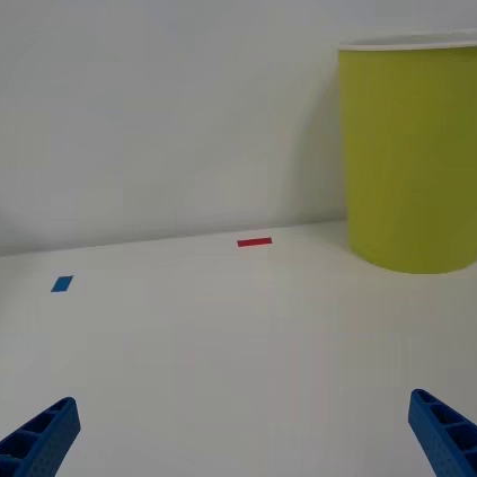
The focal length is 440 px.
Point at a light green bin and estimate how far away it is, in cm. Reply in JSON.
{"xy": [424, 155], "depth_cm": 41.9}
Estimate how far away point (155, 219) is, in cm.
61.8
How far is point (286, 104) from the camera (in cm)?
55.5
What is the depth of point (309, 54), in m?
0.53
